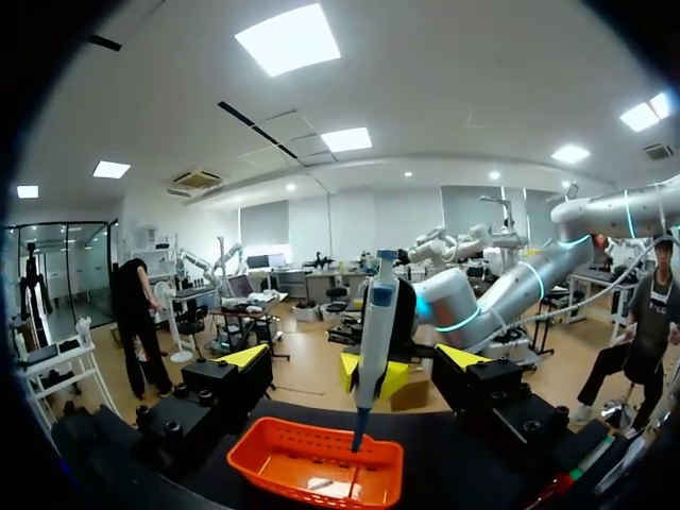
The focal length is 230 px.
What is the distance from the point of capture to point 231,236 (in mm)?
5615

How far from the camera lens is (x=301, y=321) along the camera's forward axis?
11.854ft

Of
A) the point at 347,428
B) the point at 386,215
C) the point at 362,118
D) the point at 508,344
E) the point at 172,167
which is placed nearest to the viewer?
the point at 347,428

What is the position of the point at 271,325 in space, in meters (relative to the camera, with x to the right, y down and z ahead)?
(-1.063, 0.812, 2.856)

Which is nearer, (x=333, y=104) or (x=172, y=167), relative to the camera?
(x=333, y=104)

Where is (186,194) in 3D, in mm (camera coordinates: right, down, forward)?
(-3172, -1376, 3373)

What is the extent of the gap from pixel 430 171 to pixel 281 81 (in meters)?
3.161

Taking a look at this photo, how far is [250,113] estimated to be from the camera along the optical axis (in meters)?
1.721

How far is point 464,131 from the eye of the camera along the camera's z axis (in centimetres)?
222.2

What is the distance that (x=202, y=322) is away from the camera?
1953 millimetres

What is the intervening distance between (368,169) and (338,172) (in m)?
0.523

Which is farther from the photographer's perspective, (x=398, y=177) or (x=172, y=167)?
(x=398, y=177)

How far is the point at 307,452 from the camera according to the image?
1.158 ft

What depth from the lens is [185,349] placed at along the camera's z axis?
7.621 ft

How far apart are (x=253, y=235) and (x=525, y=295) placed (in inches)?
227.73

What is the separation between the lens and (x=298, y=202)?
16.673 ft

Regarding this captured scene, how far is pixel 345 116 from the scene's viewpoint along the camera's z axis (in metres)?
2.059

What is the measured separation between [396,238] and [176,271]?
13.656 ft

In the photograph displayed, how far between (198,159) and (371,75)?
2.556 meters

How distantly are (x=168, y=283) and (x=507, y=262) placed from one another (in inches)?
220.58

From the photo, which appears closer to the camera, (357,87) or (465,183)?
(357,87)

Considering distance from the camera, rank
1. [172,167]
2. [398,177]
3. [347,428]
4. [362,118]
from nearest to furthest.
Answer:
[347,428] < [362,118] < [172,167] < [398,177]

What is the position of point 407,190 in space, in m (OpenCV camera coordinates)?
(1.272, -1.664, 4.695)
